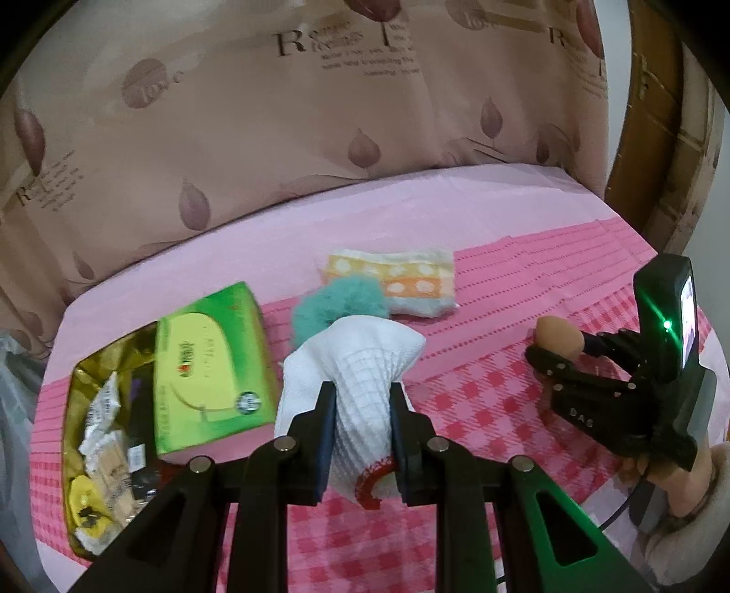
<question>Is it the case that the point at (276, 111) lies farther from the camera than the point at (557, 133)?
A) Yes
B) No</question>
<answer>B</answer>
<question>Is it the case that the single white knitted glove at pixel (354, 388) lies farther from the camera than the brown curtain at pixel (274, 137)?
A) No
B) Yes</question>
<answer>A</answer>
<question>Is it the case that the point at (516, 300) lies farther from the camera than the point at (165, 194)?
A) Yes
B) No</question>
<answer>B</answer>
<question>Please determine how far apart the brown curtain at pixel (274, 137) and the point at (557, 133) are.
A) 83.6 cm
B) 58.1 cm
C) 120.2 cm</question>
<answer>B</answer>
